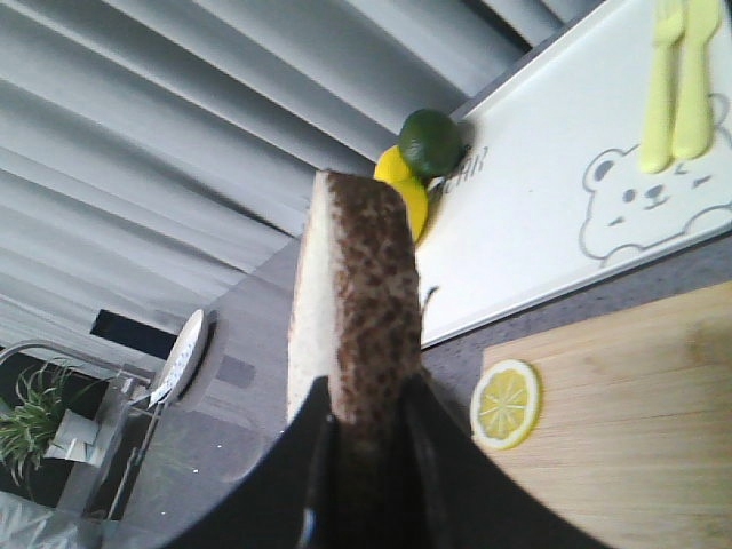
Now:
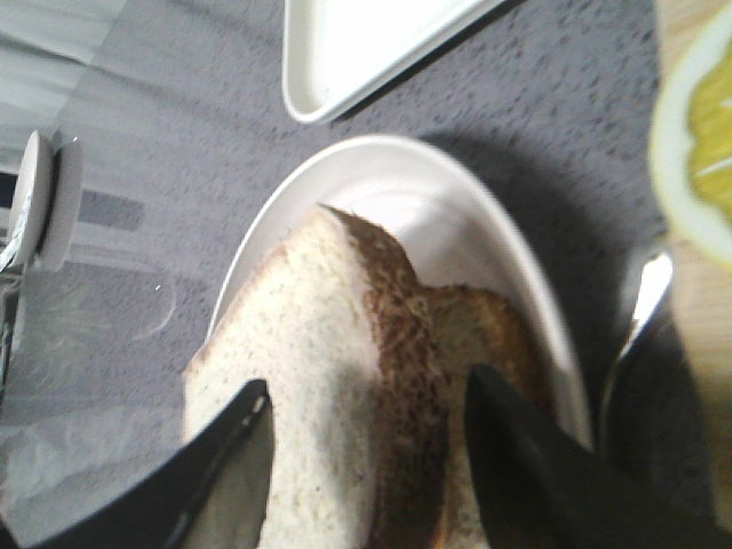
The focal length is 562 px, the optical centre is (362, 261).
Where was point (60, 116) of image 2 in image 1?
[217, 300]
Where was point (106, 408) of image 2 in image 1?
hidden
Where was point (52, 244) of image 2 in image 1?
[192, 392]
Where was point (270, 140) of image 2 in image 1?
hidden
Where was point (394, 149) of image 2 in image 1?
hidden
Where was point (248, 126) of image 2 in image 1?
hidden
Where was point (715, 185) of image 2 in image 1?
[480, 418]
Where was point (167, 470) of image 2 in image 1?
on the gripper
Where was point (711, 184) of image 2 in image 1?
[480, 417]
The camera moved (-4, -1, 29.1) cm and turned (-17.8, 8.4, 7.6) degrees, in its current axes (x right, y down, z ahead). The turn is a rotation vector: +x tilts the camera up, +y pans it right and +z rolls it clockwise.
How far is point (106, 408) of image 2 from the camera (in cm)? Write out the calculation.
Match in image 1: hidden, so can't triangulate
Depth by eye ≈ 45.4 cm
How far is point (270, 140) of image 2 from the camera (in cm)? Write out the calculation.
Match in image 1: hidden, so can't triangulate
Depth by eye ≈ 30.7 cm
